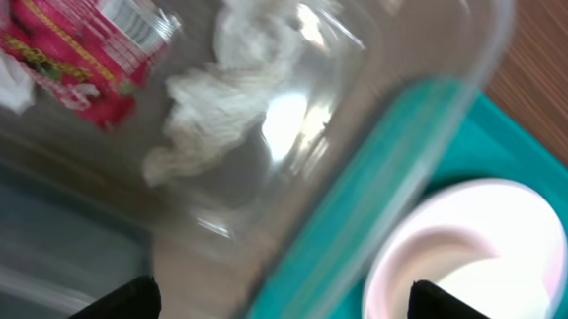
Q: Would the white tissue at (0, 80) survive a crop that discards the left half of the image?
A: No
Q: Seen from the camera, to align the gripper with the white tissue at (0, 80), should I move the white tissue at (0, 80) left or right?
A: Right
